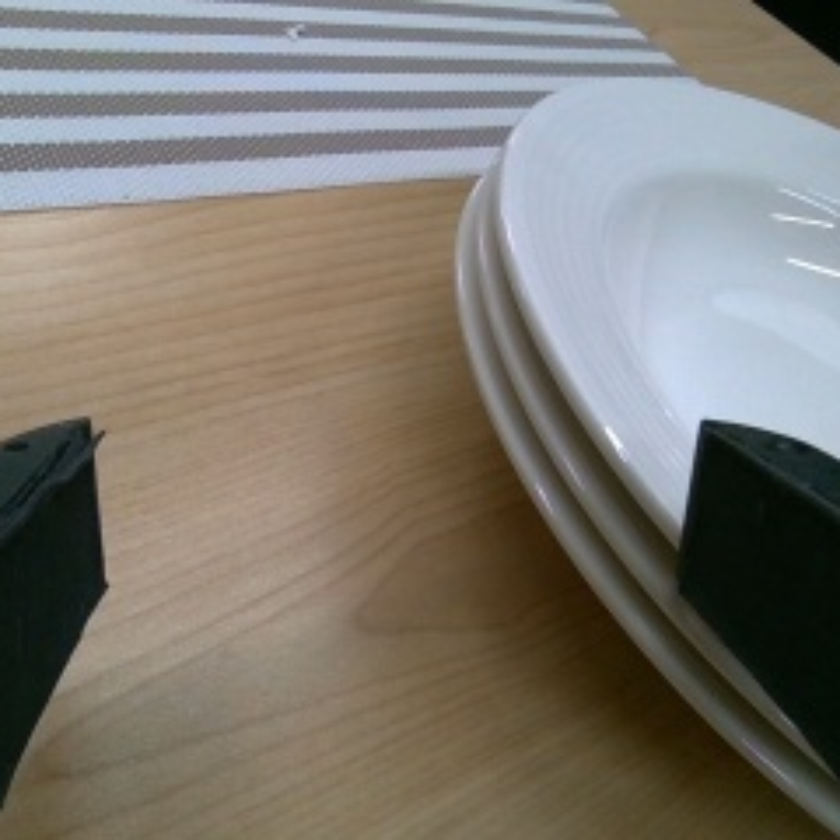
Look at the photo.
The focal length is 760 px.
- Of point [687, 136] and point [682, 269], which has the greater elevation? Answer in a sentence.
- It's point [687, 136].
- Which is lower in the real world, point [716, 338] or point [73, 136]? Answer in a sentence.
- It's point [73, 136].
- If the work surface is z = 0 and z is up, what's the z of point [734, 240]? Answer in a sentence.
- Its height is 35 millimetres.
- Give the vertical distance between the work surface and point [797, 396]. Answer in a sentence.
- Its height is 21 millimetres.
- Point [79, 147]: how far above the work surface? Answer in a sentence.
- It's 0 millimetres up.
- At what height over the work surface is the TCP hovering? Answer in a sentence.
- The drop is 41 millimetres.
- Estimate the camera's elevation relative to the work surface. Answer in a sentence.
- It's 127 millimetres up.
